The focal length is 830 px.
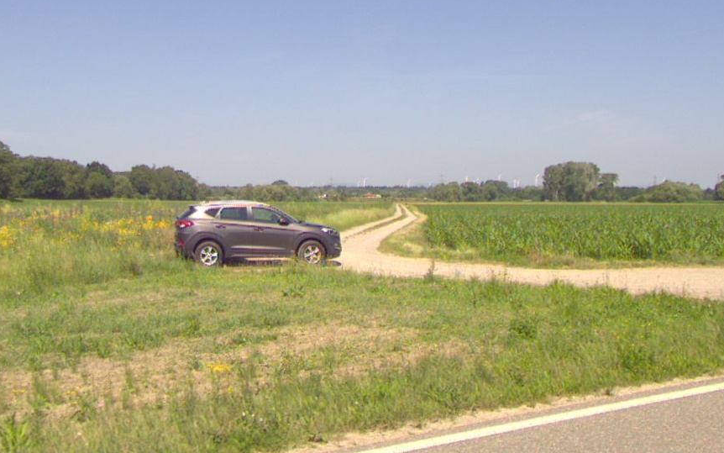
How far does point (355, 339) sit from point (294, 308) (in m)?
2.45

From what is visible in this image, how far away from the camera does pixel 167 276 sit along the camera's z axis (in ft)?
56.5

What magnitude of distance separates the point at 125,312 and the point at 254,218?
9.13m

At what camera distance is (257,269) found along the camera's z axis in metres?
18.6

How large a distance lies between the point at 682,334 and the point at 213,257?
13329mm

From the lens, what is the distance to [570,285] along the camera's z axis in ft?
50.1

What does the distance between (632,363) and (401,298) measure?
7.12 meters

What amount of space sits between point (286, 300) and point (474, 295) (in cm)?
316

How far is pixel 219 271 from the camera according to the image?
18.3m

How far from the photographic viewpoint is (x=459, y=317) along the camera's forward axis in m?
12.4

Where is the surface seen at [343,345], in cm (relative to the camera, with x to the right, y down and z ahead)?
(-28, 142, 1057)

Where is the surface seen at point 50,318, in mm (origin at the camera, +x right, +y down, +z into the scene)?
(-4694, 1364, 12004)

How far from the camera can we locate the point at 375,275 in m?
17.0

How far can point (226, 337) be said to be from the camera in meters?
11.0

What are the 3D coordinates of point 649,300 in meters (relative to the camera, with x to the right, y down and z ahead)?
(4.22, 1.05, 13.48)

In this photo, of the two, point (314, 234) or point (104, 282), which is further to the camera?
point (314, 234)

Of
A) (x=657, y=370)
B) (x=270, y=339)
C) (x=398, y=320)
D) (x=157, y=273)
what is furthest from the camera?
(x=157, y=273)

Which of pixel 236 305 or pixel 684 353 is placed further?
pixel 236 305

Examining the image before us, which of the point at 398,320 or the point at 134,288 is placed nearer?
the point at 398,320

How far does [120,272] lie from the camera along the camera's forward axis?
1750cm

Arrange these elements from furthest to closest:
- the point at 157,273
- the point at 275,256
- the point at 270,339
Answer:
the point at 275,256
the point at 157,273
the point at 270,339

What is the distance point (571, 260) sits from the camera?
22639 millimetres

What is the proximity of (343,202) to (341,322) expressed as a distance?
51.0m
